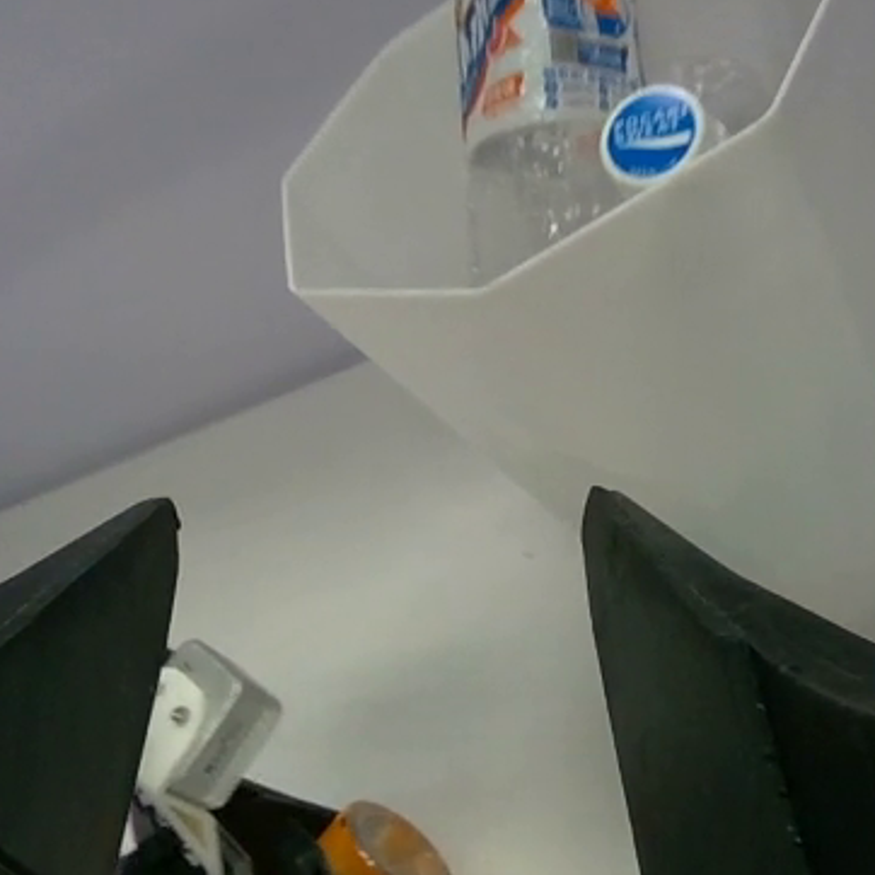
Which way is the orange bottle at (375, 861) from the fingertips, left or right, and how far?
left 10 millimeters
Nearer to the end effector: the labelled bottle at (540, 30) or the bin at (723, 363)?
A) the labelled bottle
B) the bin
B
The orange bottle at (375, 861) is how far from the camera?
A) 1294 millimeters
B) 397 millimeters
C) 717 millimeters
B
